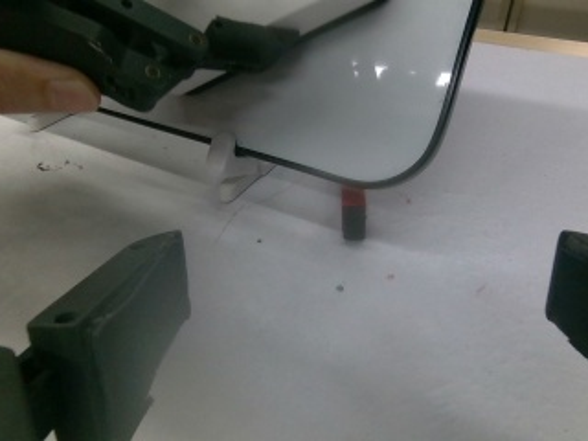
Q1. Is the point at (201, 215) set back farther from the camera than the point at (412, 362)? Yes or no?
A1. Yes

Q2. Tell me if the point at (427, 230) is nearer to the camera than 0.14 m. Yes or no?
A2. No

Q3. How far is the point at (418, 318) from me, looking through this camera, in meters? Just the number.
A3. 0.153

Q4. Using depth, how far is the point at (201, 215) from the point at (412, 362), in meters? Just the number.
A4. 0.124

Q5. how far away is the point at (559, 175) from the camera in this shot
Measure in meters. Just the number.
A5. 0.204

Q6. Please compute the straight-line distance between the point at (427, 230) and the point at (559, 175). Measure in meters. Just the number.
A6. 0.088

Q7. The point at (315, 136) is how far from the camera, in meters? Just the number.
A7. 0.181

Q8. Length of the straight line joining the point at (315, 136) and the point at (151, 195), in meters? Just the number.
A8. 0.099

